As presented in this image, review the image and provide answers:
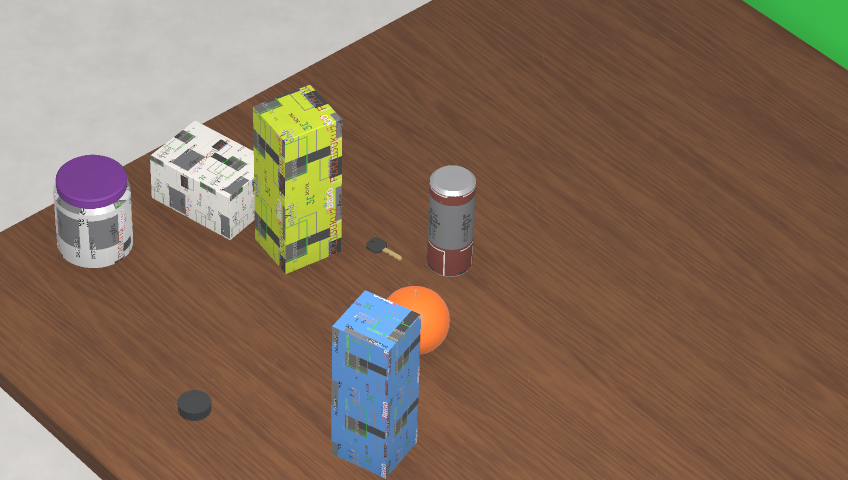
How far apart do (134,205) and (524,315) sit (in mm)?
494

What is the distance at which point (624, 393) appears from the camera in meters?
3.626

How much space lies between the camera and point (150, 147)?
530.3cm

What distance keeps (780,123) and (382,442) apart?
2.565 ft

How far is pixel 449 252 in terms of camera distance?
12.233 feet

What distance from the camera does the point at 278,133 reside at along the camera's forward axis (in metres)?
3.627

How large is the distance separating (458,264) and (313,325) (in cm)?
18.7

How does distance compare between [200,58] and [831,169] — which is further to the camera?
[200,58]

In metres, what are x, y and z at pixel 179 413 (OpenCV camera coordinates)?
(-0.272, 0.193, 3.586)

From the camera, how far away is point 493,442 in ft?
11.697

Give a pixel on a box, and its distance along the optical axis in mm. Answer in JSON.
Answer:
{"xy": [375, 383], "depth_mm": 3431}

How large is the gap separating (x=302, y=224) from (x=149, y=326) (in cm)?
21.2

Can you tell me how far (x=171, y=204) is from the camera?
3.831 meters

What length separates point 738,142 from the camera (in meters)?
3.950

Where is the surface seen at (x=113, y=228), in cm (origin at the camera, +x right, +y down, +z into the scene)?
(-35.9, -1.3, 371.8)

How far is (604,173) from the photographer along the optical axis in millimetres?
3902

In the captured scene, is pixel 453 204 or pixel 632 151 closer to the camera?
pixel 453 204
